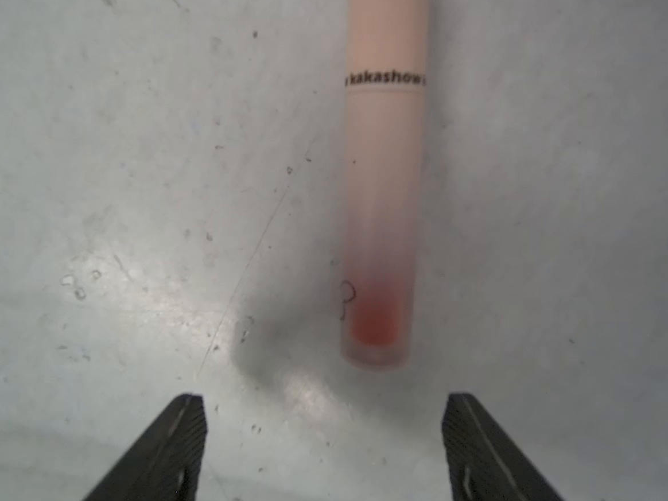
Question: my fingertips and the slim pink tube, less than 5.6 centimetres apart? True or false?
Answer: false

